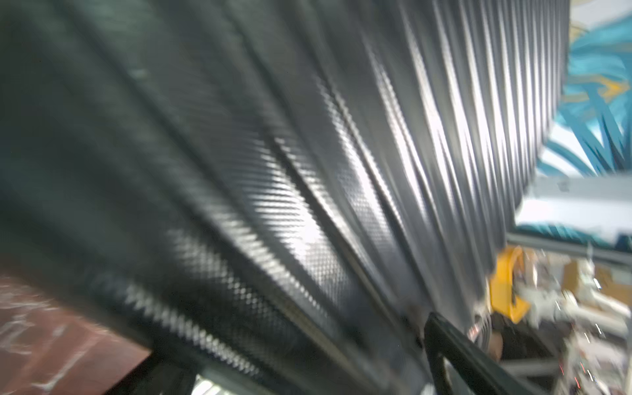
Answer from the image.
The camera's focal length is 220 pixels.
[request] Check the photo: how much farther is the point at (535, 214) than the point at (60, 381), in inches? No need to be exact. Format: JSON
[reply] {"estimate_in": 6}
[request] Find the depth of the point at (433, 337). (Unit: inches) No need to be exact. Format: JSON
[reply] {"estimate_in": 3}
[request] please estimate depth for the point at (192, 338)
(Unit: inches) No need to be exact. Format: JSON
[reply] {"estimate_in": 3}
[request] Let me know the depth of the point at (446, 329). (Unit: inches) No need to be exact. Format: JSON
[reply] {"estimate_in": 3}
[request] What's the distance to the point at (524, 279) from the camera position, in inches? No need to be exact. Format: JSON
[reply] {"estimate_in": 28}
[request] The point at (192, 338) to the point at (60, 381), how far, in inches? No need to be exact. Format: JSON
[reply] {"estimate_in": 9}
